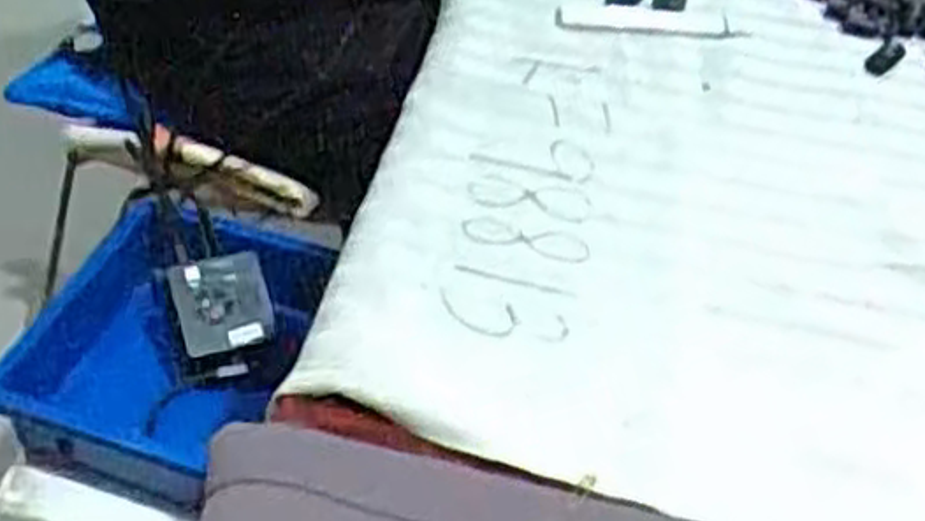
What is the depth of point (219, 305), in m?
0.919
